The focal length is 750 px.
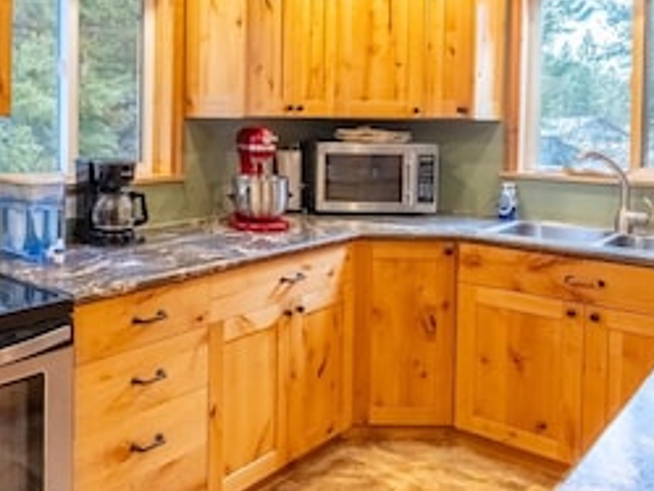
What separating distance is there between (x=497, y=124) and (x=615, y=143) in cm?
50

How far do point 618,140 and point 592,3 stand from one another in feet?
2.05

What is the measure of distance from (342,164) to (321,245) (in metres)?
0.77

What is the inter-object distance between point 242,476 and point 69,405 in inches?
37.3

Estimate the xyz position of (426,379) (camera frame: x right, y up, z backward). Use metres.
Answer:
(0.38, -0.54, -3.41)

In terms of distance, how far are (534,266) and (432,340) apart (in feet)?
1.72

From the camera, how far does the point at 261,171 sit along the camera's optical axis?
3236mm

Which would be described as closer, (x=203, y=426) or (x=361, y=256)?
(x=203, y=426)

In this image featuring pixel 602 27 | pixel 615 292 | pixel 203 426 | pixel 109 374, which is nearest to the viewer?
pixel 109 374

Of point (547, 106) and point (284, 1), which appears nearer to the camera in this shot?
point (284, 1)

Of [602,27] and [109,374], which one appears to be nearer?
[109,374]

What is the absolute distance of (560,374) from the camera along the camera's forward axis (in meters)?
3.17

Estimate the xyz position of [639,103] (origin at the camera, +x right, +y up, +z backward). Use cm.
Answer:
(129, 63, -353)

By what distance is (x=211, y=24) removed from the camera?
9.98 feet

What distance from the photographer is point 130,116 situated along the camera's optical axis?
304cm

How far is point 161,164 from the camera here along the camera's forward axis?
314 centimetres

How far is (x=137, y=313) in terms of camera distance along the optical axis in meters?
2.17

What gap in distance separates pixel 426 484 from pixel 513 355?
1.97 ft

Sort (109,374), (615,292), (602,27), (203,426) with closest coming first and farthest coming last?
(109,374), (203,426), (615,292), (602,27)

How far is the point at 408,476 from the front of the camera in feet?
10.4

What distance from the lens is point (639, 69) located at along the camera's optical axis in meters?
3.51

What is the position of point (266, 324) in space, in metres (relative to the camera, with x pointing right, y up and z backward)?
(-0.23, -0.27, -2.76)

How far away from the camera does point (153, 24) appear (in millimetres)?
3043
